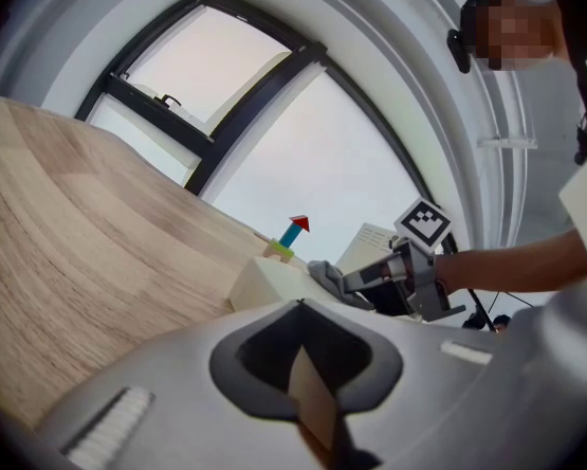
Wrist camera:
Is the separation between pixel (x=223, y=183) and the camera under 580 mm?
nope

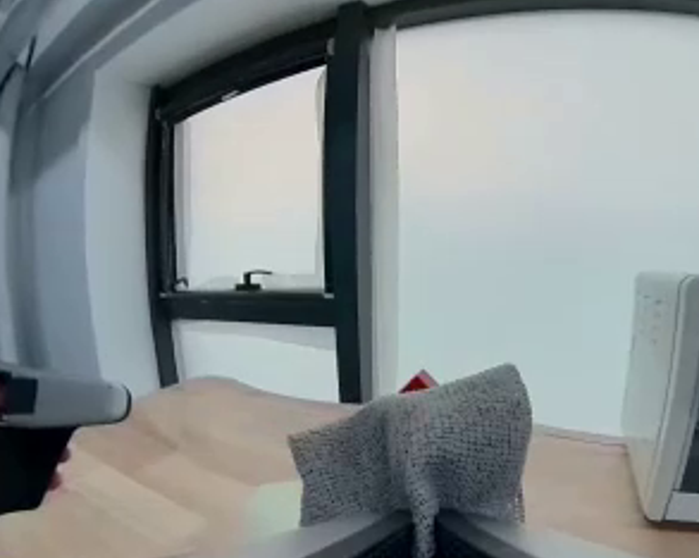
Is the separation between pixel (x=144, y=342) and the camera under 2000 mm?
yep

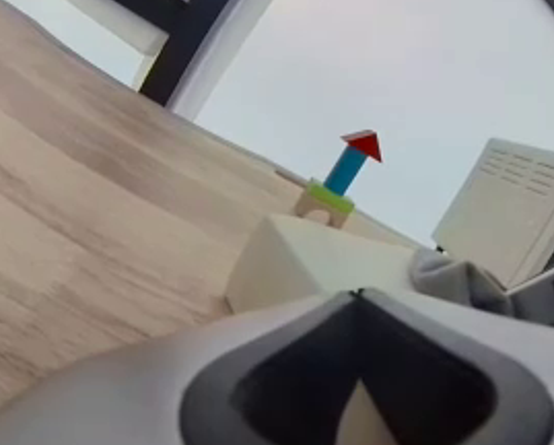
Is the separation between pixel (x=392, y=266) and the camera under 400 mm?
yep

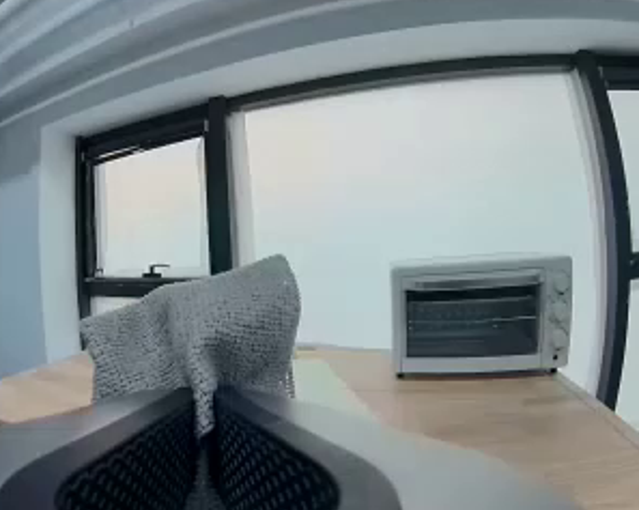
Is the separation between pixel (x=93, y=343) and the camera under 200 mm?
yep

